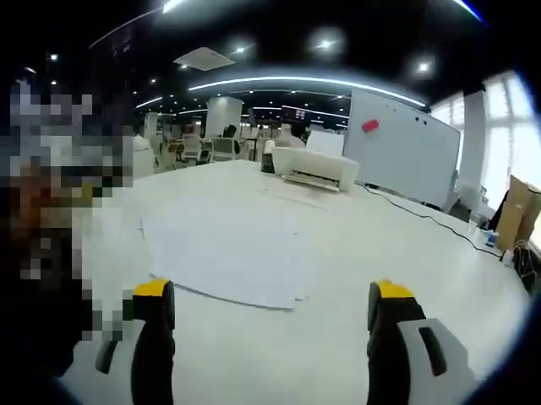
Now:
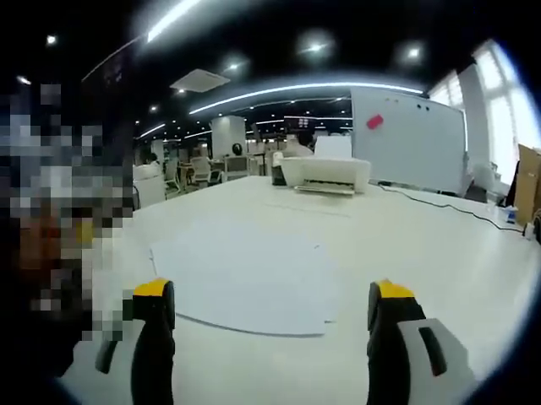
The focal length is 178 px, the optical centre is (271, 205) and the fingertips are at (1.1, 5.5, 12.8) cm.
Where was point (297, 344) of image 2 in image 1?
[269, 316]
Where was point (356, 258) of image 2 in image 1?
[332, 249]
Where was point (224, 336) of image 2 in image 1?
[205, 303]
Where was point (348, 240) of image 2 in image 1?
[327, 232]
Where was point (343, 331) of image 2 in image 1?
[313, 310]
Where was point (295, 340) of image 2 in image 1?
[267, 313]
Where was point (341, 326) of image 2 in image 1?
[312, 305]
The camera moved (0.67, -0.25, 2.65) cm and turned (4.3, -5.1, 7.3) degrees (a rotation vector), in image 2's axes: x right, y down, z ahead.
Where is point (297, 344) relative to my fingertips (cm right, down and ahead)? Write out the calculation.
Match in image 1: (269, 316)
Lens distortion: too large to triangulate
Estimated depth ≈ 13.8 cm
Right of the camera ≈ 2.6 cm
Down from the camera ≈ 14.2 cm
From the fingertips = (right, down, depth) - fingertips = (2.6, 14.2, 13.8) - (1.1, 5.5, 12.8) = (1.5, 8.7, 1.0) cm
Would closing now pinch that exact spot? no
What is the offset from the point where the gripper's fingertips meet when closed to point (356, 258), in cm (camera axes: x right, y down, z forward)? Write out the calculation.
Match in image 1: (332, 249)
Lens distortion: too large to triangulate
Estimated depth ≈ 28.0 cm
Right of the camera ≈ 15.1 cm
Down from the camera ≈ 9.5 cm
From the fingertips = (right, down, depth) - fingertips = (15.1, 9.5, 28.0) - (1.1, 5.5, 12.8) = (14.0, 4.0, 15.2) cm
Would closing now pinch that exact spot? no
